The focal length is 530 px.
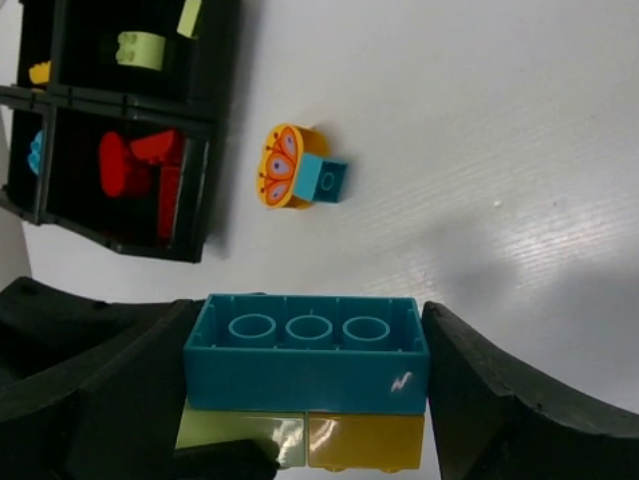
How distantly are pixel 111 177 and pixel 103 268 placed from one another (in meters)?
0.129

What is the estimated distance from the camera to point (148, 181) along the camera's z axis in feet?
1.712

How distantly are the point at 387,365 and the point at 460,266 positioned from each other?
0.225 metres

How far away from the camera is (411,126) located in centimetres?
35.9

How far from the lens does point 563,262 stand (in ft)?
0.984

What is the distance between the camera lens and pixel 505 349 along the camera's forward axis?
12.61 inches

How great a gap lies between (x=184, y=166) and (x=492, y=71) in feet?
0.824

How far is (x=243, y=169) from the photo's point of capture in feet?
1.502

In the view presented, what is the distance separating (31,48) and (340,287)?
0.495 m

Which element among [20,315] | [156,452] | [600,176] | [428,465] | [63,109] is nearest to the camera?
[156,452]

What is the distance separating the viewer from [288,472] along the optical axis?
430mm

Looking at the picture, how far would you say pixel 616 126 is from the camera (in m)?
0.282

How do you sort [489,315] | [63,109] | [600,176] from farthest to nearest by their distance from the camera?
[63,109]
[489,315]
[600,176]

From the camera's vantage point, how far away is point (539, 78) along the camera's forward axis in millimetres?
307

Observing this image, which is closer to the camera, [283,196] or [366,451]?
[366,451]

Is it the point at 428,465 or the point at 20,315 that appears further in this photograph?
the point at 428,465

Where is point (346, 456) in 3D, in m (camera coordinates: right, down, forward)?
(0.007, 0.057, 0.137)

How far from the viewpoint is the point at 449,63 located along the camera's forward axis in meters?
0.342

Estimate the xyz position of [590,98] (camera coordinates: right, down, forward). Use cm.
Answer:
(15.1, -7.9, 29.0)

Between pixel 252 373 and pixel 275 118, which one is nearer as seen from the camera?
pixel 252 373

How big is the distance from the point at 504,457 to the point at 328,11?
382mm

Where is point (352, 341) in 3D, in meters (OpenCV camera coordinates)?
(0.008, 0.025, 0.131)

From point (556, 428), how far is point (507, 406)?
1.5cm
